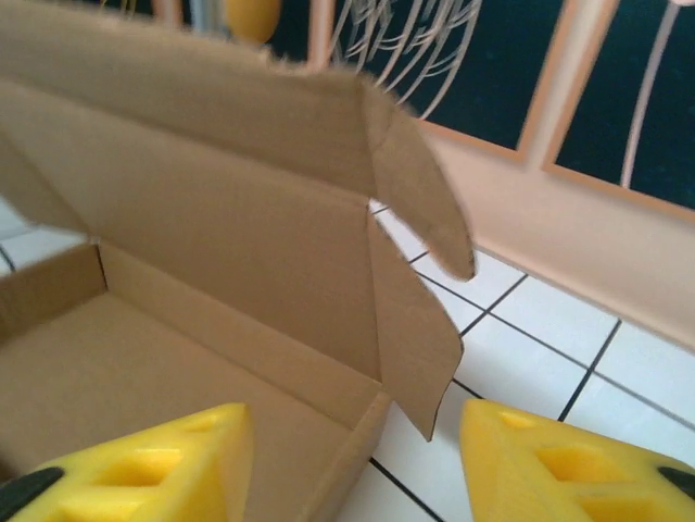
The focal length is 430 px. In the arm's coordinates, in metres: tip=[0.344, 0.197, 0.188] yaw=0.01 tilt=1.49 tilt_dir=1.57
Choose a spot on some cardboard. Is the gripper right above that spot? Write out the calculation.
Cardboard: at (220, 169)
Where the gripper would land: below the picture
Gap right in the picture: about -0.059 m
Gap up in the picture: about 0.121 m
Picture right, in the arm's axes = (cos(yaw), sin(yaw)) = (cos(0.01), sin(0.01)) = (1.000, 0.010)
Picture up, in the arm's axes = (-sin(yaw), cos(yaw)) = (-0.010, 1.000)
Move = gap right * picture right + gap up * picture up = -0.059 * (1.000, 0.010) + 0.121 * (-0.010, 1.000) = (-0.060, 0.120) m
Target = tip + move = (0.344, 0.197) + (-0.060, 0.120) = (0.284, 0.317) m
Distance to move = sqrt((-0.060)^2 + 0.120^2) = 0.134 m
Lined up (within 0.02 m)? 0.134 >= 0.02, so no
